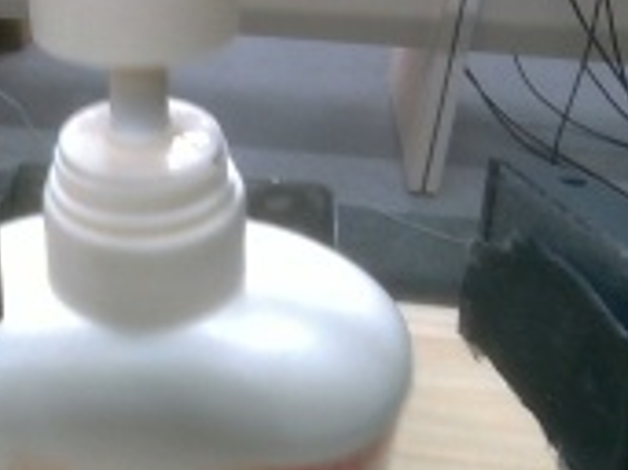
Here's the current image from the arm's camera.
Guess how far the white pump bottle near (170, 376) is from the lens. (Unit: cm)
Roughly 13.3 centimetres.
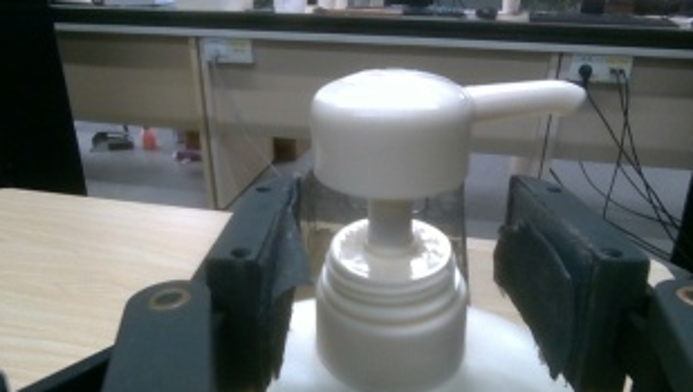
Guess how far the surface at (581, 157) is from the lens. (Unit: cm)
Roughly 161.0 centimetres.
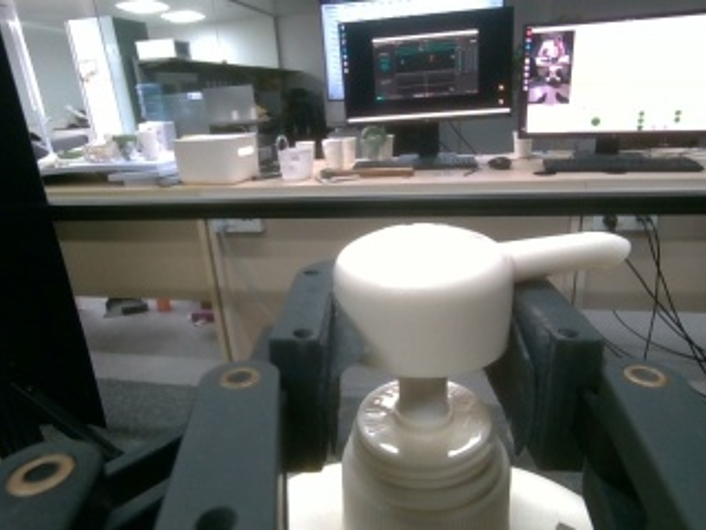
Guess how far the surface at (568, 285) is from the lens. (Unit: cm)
Roughly 147.9 centimetres.
